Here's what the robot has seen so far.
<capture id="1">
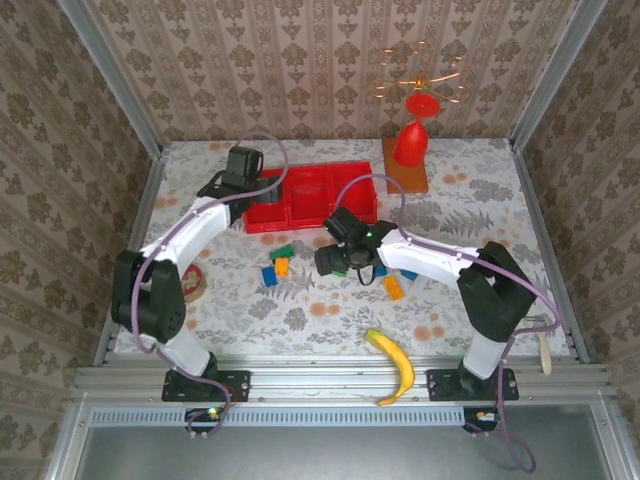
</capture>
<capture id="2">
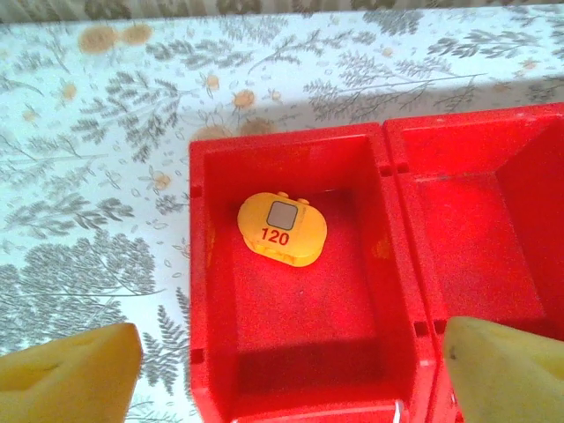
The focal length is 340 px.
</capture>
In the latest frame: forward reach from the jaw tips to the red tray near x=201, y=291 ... 0.074 m
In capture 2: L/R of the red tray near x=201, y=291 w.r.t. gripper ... left
